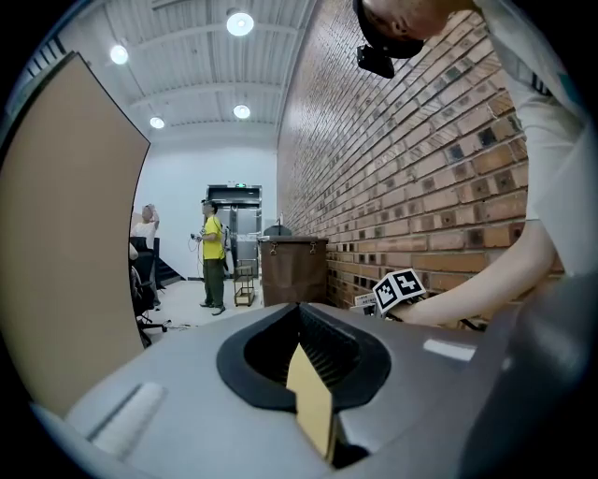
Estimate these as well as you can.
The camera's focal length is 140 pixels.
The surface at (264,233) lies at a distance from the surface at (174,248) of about three hundred sixty-seven centimetres.
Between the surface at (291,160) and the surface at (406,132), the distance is two hundred thirty-two centimetres.
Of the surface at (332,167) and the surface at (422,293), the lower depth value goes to the surface at (422,293).
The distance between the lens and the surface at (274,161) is four hundred sixty-seven centimetres.
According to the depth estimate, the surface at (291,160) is two hundred thirty-nine centimetres from the camera.
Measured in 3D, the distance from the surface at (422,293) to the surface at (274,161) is five hundred forty-one centimetres.
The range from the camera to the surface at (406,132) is thirty-seven centimetres.
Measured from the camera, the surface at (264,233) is two hundred twenty-five centimetres away.
